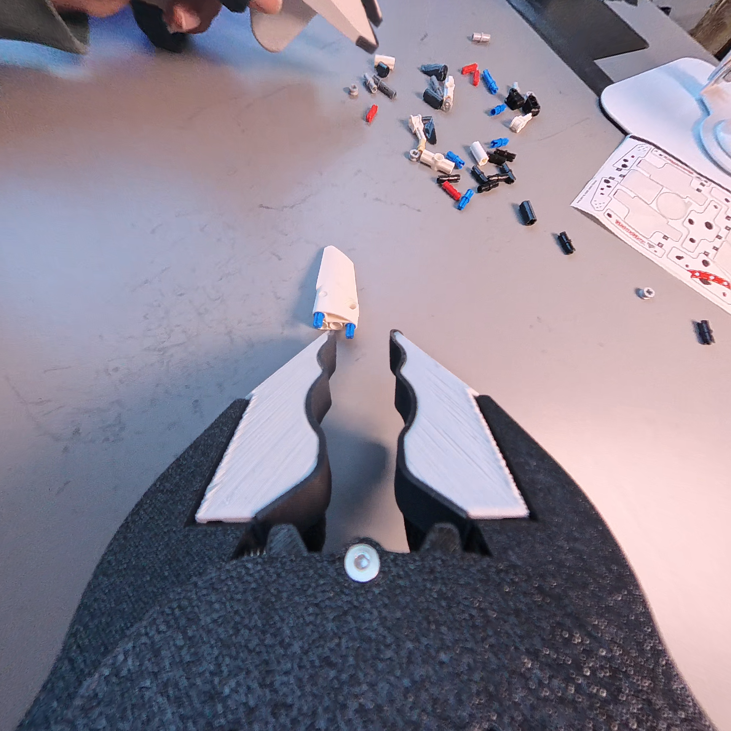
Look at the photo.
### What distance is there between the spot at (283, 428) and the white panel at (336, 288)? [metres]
About 0.106 m

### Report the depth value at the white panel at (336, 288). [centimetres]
About 17.0 cm

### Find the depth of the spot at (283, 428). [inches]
About 3.3 in

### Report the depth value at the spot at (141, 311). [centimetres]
About 16.5 cm

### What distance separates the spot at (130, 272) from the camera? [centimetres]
About 17.2 cm

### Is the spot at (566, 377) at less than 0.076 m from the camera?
Nope

